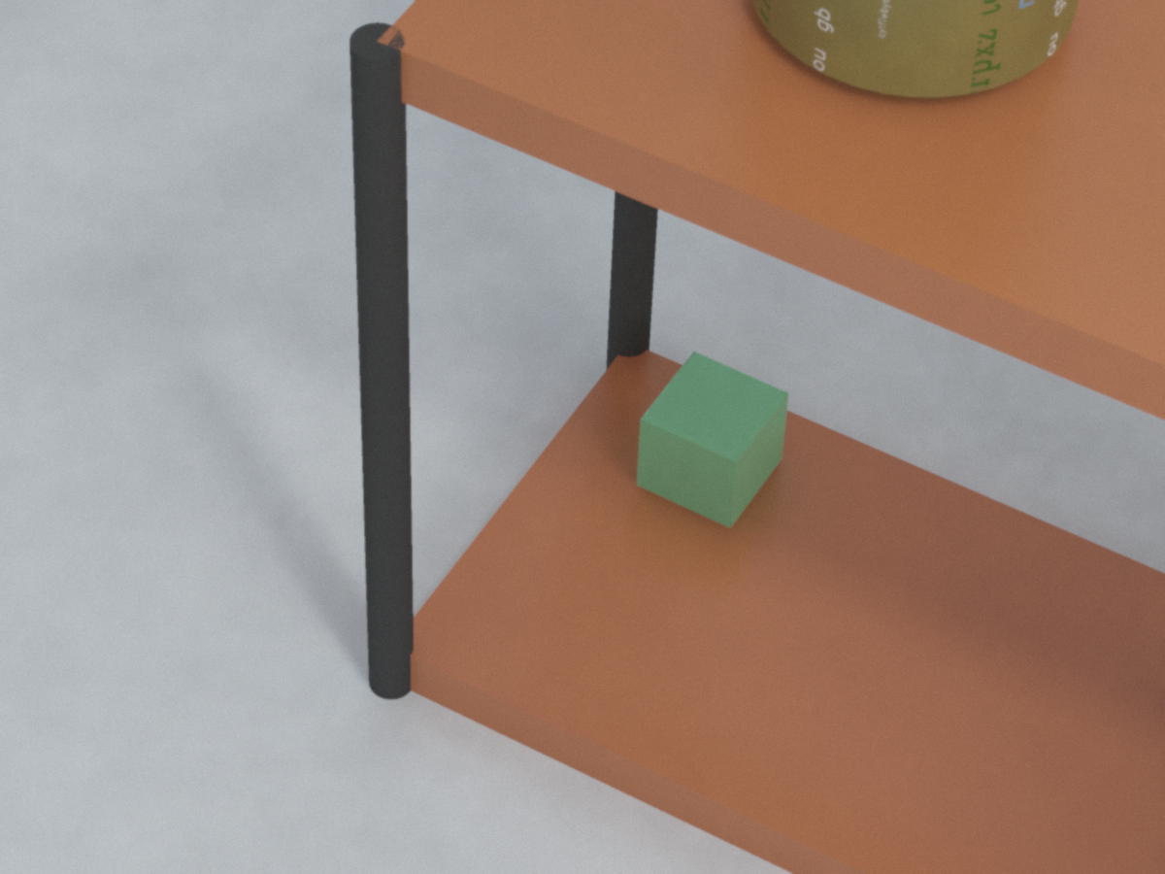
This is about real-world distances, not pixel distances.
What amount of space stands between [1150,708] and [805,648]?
0.358 ft

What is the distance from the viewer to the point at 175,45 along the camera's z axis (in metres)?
1.29

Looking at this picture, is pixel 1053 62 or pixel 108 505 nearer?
pixel 1053 62

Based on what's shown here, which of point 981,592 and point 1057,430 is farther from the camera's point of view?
point 1057,430

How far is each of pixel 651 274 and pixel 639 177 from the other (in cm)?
26.8

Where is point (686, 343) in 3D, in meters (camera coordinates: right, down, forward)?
(0.036, -0.033, 1.199)

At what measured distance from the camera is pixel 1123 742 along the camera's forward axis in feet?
3.50

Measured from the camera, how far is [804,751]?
1061 millimetres

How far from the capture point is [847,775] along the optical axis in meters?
1.05

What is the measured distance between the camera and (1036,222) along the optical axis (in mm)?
856

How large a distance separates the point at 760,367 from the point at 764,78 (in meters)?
0.31

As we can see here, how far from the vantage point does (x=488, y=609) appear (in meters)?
1.09

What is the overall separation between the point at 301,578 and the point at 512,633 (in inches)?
3.14

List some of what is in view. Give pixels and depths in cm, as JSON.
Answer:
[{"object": "cube", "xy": [712, 439], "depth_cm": 109.8}]

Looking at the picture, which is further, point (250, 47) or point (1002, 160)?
point (250, 47)

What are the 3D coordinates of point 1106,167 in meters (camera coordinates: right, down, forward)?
(0.132, -0.068, 0.870)

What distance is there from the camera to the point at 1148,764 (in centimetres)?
106.1

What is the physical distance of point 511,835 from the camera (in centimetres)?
105.8
